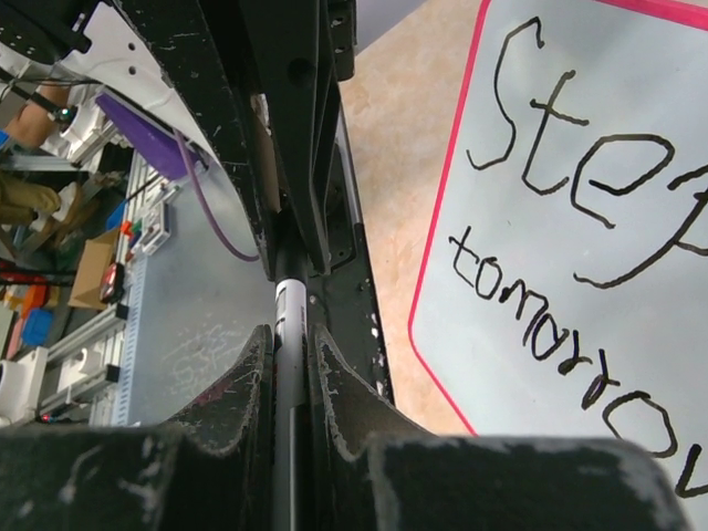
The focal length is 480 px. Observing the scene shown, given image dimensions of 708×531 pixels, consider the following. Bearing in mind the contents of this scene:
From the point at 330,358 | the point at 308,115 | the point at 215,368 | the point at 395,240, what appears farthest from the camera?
the point at 215,368

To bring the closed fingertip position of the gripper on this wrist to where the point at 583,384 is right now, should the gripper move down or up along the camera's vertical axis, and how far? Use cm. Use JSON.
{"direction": "down", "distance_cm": 4.3}

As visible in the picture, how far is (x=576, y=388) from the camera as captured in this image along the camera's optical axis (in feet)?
0.902

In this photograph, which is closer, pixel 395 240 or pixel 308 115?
pixel 308 115

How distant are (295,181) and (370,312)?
37.6cm

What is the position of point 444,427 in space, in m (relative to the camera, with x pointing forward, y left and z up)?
(0.429, -0.078, -0.143)

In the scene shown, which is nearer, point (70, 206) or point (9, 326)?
point (70, 206)

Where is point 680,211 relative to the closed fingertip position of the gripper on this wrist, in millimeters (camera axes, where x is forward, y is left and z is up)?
(57, -149, 43)

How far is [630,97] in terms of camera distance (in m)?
0.213

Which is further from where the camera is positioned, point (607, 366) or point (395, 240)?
point (395, 240)

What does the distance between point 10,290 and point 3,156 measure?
1460mm

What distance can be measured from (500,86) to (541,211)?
0.242 feet

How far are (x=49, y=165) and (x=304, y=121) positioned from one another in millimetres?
3070

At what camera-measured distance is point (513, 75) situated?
266 mm

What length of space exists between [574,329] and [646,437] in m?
0.060

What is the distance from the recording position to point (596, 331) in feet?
0.834

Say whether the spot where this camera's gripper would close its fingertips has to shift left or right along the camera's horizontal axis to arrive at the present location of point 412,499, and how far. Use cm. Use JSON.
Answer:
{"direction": "right", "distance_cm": 2.2}

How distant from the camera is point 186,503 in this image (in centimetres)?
3.1

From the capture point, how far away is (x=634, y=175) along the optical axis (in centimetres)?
21.8

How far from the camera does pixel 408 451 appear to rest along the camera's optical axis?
33 mm

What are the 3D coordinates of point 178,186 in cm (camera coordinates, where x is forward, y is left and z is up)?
(91.4, 34.7, 15.6)

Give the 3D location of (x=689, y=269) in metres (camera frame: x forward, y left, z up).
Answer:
(0.207, -0.136, -0.002)

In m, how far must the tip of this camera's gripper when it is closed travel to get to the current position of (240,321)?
0.518

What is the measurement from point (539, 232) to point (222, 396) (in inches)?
9.15

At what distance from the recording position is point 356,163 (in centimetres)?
63.7

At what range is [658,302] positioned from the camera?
0.727ft

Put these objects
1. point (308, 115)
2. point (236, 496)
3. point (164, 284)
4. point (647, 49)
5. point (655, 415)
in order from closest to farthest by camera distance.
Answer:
point (236, 496) < point (308, 115) < point (647, 49) < point (655, 415) < point (164, 284)
